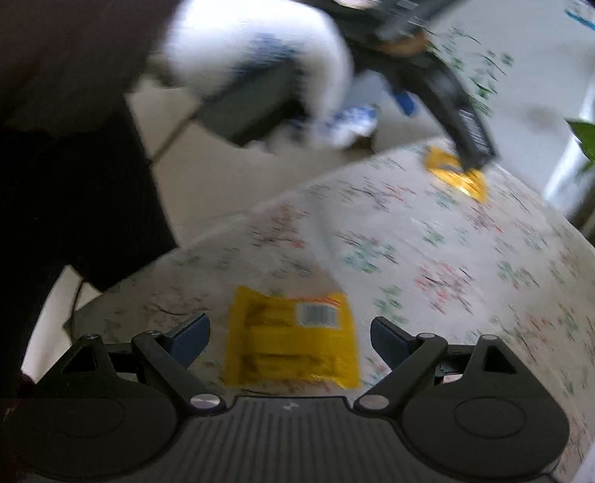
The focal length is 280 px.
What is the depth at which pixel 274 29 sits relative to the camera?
0.111 m

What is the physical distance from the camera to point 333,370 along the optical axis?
157 millimetres

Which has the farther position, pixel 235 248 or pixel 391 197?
pixel 391 197

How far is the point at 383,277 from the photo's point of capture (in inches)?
8.35

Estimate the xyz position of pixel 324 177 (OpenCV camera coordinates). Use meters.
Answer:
(0.028, -0.068, 0.296)

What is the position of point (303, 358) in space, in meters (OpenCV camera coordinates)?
(0.004, 0.069, 0.160)

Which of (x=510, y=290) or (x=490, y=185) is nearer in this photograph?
(x=510, y=290)

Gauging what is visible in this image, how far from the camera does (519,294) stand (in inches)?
7.78

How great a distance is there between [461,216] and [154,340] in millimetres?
287

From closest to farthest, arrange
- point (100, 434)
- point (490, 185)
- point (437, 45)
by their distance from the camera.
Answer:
1. point (100, 434)
2. point (490, 185)
3. point (437, 45)

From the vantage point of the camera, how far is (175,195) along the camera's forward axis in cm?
76.0

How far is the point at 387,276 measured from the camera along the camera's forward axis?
213 millimetres

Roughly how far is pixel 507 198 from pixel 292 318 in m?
0.316

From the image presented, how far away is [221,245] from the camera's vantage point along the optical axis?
0.234m

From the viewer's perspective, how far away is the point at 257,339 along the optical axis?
0.547 ft

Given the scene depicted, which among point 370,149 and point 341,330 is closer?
point 341,330

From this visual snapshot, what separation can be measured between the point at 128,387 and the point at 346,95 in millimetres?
179

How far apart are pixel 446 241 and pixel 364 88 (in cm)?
15.4

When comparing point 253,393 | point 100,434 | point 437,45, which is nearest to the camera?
point 100,434

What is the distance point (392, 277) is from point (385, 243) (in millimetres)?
34

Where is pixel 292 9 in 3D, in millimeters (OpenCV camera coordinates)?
(-1, -113, 105)

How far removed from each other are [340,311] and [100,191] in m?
0.206

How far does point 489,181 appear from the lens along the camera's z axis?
0.315 m
